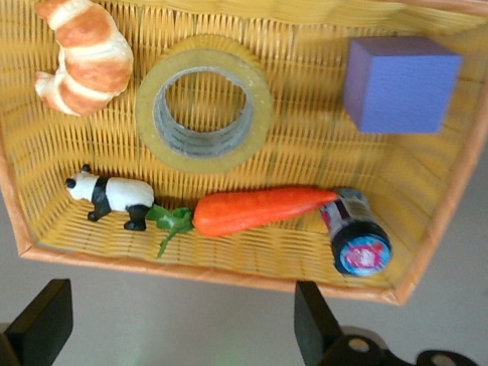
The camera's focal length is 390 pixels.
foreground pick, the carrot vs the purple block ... The purple block.
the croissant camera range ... 0.304 metres.
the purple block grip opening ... 0.079 metres.
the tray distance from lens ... 0.321 metres.
